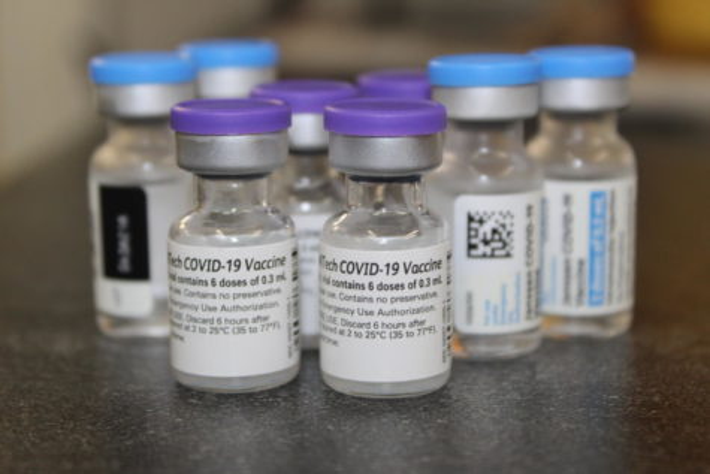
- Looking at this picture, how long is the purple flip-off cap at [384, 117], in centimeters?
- 1.5cm
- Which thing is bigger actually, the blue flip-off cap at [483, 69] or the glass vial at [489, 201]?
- the glass vial
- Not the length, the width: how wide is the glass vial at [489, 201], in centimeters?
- 1.5cm
